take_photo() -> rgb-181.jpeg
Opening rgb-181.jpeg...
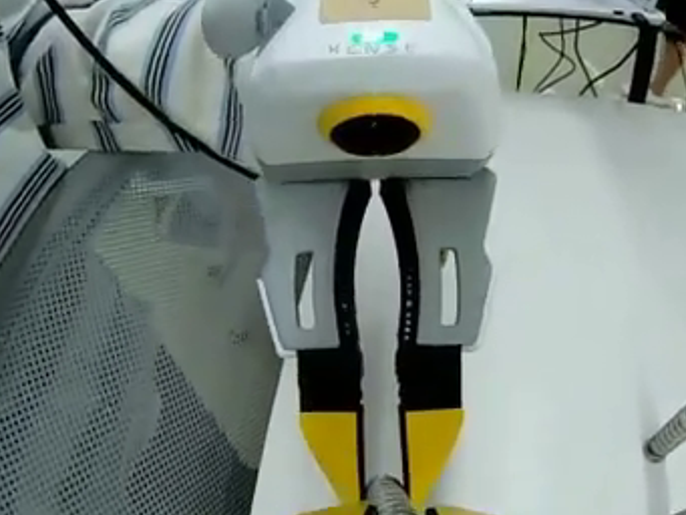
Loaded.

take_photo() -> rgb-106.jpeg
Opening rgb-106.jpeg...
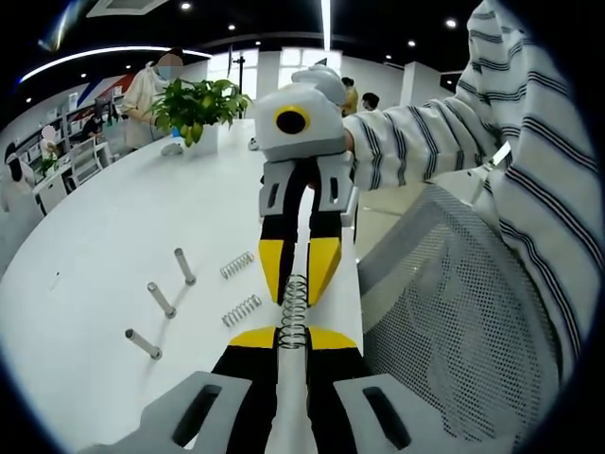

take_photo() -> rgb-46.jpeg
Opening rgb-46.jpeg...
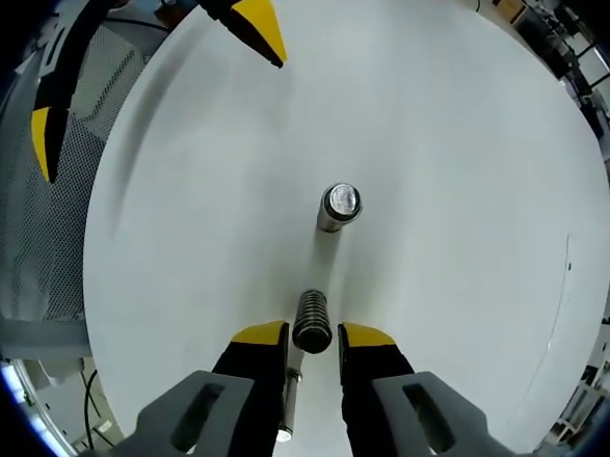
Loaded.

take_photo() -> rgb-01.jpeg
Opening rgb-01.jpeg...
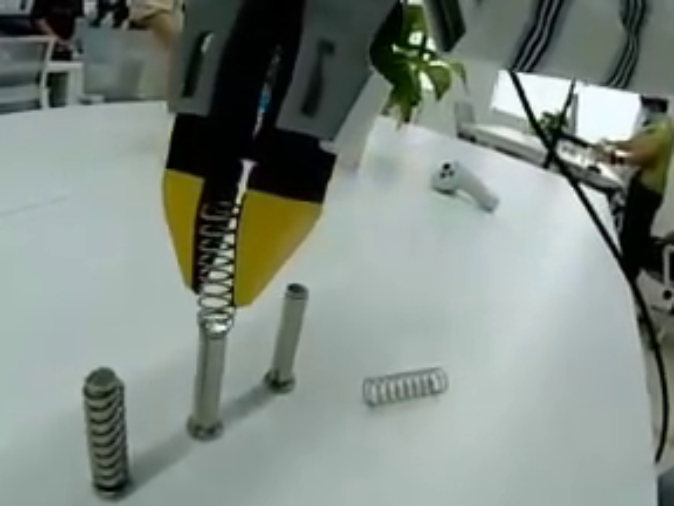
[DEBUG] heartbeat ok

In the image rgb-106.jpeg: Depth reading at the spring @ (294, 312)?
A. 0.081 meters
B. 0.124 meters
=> B
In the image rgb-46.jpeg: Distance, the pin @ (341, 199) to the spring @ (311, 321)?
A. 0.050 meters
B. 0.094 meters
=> A
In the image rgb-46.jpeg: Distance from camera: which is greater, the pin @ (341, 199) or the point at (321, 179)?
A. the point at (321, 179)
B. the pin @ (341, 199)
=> A
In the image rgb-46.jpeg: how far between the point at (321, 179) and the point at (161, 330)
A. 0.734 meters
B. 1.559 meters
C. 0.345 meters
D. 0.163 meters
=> D
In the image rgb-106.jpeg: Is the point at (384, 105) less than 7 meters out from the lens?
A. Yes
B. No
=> A
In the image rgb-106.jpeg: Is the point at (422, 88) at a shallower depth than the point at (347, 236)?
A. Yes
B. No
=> B
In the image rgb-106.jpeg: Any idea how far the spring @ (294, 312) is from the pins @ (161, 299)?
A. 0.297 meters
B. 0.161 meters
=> B
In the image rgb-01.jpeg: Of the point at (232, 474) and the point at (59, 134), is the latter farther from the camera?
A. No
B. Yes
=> B
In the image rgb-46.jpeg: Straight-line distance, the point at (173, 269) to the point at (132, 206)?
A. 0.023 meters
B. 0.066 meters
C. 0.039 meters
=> B
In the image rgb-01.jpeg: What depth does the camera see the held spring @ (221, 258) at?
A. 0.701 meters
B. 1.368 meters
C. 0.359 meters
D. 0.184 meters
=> D
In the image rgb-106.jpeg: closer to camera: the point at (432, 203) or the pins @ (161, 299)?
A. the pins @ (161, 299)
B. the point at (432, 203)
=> A
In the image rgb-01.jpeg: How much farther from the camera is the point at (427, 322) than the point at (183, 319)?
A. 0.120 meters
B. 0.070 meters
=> B
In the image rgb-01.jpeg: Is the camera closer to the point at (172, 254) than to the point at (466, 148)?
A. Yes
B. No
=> A
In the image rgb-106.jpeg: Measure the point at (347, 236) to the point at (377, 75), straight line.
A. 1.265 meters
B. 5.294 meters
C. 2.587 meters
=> B
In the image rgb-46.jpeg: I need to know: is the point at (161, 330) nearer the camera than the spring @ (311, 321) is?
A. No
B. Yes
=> A
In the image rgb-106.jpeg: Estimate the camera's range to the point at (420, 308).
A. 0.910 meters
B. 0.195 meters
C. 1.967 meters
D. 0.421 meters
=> B
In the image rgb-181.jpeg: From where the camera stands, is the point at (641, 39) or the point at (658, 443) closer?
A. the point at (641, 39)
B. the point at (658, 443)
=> B
